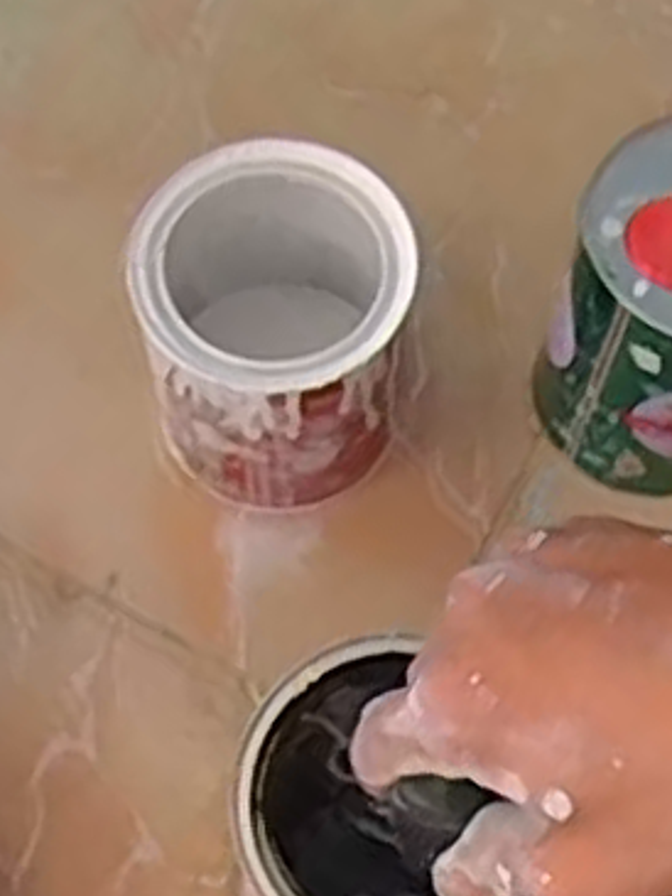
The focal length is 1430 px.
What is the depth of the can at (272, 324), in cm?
57.1
